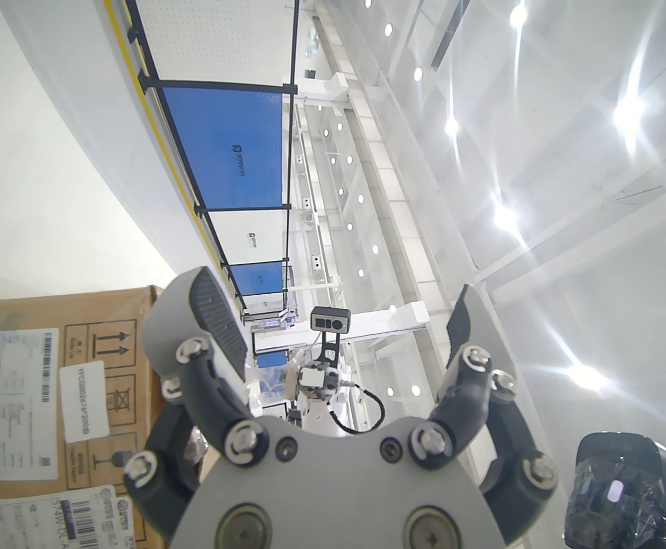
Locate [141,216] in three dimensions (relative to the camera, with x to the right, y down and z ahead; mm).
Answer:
(-1438, -417, 1732)

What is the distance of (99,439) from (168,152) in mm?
2757

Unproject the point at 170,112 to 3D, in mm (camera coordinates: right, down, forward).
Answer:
(-1406, -1341, 1964)

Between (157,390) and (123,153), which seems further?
(123,153)

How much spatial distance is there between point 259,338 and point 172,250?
14.290ft

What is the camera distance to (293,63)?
1.840m

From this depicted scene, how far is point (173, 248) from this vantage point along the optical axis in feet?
7.461

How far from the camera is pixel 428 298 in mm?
5575

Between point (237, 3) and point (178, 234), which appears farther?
point (178, 234)

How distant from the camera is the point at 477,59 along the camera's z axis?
4.120 m

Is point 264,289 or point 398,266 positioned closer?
point 264,289

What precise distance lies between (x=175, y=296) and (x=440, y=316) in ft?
19.527

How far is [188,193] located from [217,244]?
40.89 inches

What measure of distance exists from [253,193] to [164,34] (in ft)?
5.043

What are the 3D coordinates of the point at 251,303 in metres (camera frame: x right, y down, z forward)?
(-1.973, 0.663, 5.523)

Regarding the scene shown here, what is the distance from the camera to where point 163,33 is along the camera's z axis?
1506 mm

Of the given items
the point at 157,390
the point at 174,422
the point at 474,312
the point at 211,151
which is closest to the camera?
the point at 174,422

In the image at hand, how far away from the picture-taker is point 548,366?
11.886 ft

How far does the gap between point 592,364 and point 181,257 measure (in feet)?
17.172

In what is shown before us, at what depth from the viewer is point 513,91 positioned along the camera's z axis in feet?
12.212

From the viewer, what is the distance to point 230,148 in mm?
2352

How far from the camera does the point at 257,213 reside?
126.04 inches

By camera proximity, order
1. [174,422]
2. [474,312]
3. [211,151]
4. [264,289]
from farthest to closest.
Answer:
[264,289], [211,151], [474,312], [174,422]
